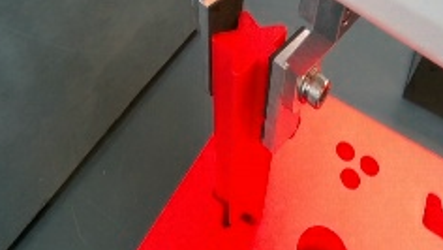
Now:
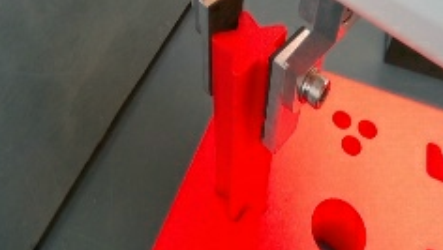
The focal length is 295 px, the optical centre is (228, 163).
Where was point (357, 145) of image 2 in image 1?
[356, 180]
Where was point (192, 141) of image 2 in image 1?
[202, 139]
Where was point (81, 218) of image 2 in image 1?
[91, 189]
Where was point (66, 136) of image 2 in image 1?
[87, 110]
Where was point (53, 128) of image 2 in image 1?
[76, 101]
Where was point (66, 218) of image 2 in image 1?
[78, 186]
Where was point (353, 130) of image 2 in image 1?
[355, 164]
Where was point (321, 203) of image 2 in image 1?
[311, 229]
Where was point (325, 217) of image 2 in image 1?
[314, 242]
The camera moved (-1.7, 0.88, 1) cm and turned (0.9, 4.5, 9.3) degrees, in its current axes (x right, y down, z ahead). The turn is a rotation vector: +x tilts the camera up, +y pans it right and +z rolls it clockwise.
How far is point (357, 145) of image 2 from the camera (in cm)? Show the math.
In image 1: (356, 180)
Lens distortion: small
Without the rotation = (356, 180) rotated by (-0.9, -4.5, -9.3) degrees = (331, 166)
Parallax in x = 331 - 357 = -26 px
Pixels from centre = 331 - 228 = 103 px
Depth = (focal length * move right - pixels from centre * move ahead) / parallax = (295 * (-1.7) - 103 * 1) / (-26) = (-501.5 - 103) / (-26) = -604.5 / (-26) = 23.2 cm
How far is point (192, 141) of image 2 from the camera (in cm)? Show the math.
In image 1: (202, 139)
Lens distortion: small, but non-square pixels can throw off triangulation
Depth by eye: about 29.3 cm
